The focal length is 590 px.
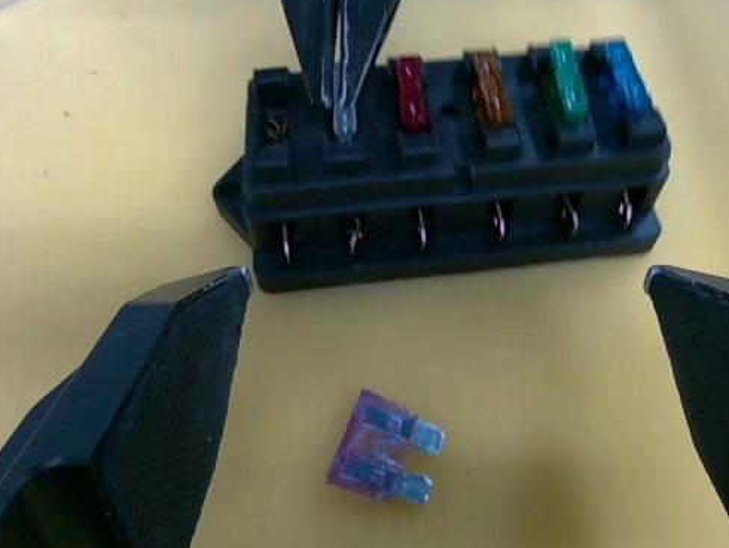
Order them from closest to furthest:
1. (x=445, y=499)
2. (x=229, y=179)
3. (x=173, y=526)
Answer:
(x=173, y=526) → (x=445, y=499) → (x=229, y=179)

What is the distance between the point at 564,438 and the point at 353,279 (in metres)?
0.056

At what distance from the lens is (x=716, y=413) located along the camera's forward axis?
81mm

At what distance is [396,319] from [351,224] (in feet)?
0.076

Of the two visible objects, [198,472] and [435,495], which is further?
[435,495]

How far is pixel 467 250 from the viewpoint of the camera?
0.134 m

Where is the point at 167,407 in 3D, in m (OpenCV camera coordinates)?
(-0.023, 0.015, 0.070)

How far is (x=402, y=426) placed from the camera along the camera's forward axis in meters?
0.115

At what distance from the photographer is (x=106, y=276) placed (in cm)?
13.8

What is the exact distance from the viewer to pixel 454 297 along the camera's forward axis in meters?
0.134

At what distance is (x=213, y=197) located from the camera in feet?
0.473

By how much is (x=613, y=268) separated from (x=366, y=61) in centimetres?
7.5

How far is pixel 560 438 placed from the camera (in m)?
0.111

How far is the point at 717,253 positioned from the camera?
0.134m

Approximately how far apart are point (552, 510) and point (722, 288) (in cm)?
5.0

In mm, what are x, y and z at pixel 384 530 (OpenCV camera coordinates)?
(4, 45, 106)

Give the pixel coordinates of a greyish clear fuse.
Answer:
(341, 113)
